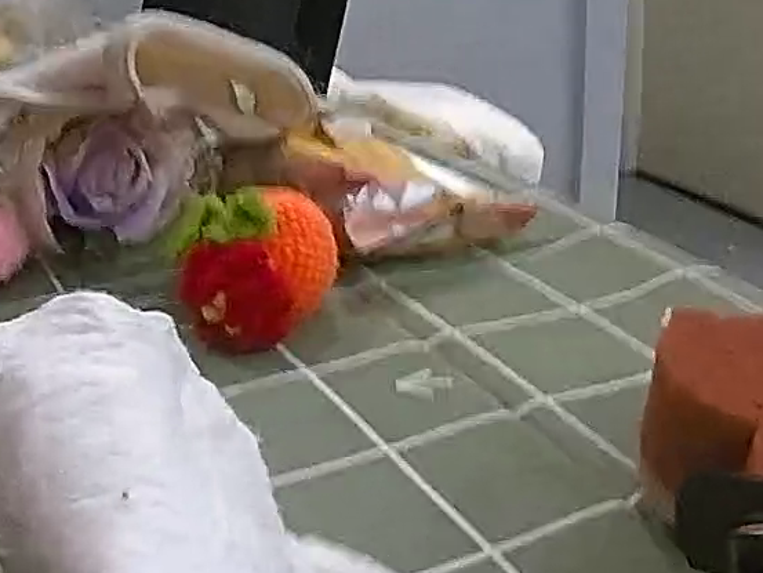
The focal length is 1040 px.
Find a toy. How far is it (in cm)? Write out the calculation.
Pixel: (260, 256)
Edges: (179, 276), (339, 260)
Size in the image = sqrt((339 - 179)**2 + (276 - 260)**2) = 161 px
Physical size ~ 4.8 cm
Distance from the camera = focal length * physical size / size in the image = 1040 * 4.8 / 161 = 31.0 cm
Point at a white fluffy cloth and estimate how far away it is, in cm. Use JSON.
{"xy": [113, 474], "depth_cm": 12.8}
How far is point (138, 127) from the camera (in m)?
0.350
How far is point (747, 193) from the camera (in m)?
2.479
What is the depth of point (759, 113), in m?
2.359
